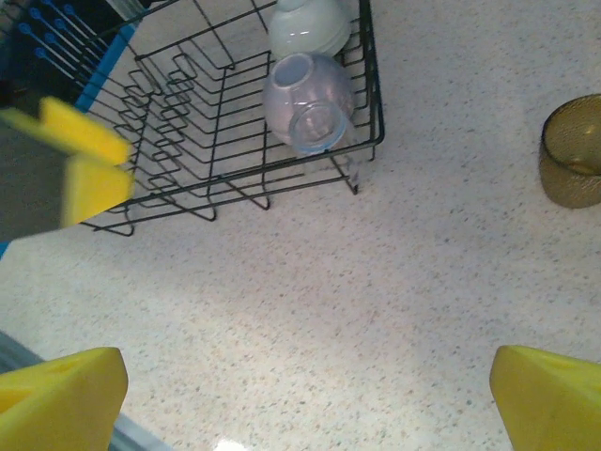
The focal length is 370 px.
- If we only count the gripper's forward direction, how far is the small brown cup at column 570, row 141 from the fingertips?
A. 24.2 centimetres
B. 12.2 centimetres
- A. 24.2 centimetres
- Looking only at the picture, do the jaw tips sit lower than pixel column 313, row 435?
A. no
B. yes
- A. no
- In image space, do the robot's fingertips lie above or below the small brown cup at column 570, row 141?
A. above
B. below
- B. below
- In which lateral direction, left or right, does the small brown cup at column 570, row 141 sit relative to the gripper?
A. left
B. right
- B. right
